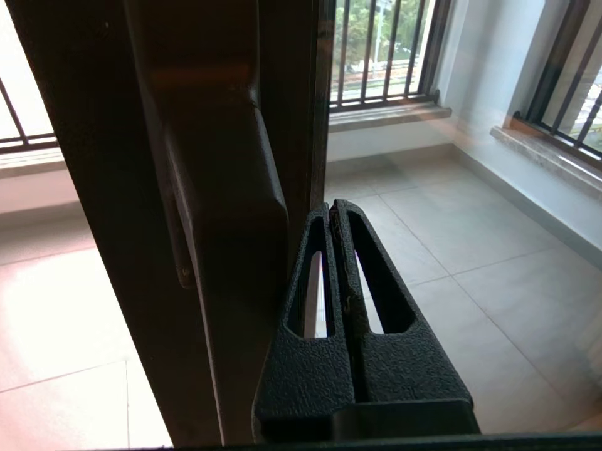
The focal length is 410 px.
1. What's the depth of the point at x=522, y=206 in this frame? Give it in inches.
80.1 inches
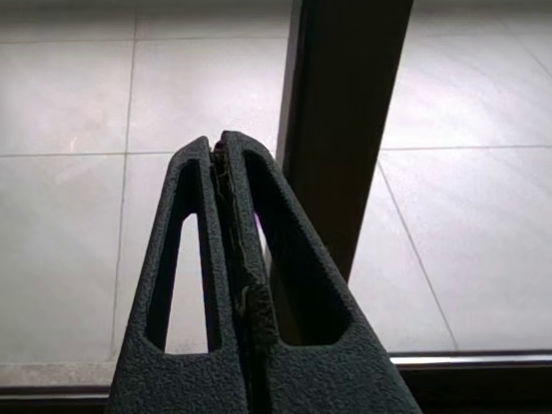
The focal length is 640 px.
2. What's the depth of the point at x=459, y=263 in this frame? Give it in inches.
55.5 inches
